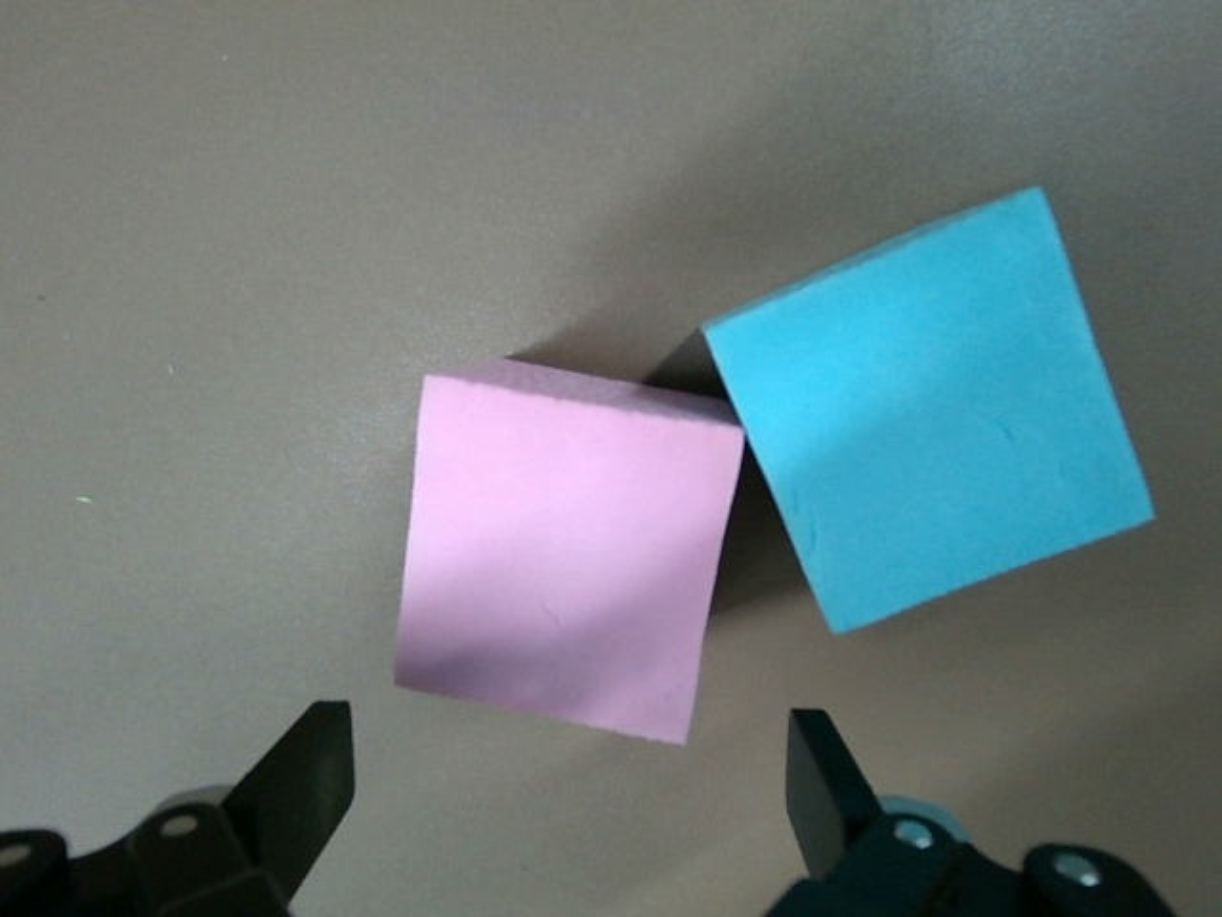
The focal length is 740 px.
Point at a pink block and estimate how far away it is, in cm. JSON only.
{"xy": [566, 574], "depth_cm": 13.8}
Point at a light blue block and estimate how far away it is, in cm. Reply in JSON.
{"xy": [928, 411], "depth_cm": 12.7}
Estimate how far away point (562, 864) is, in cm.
21.9
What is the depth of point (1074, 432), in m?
0.125
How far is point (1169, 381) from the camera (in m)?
0.177
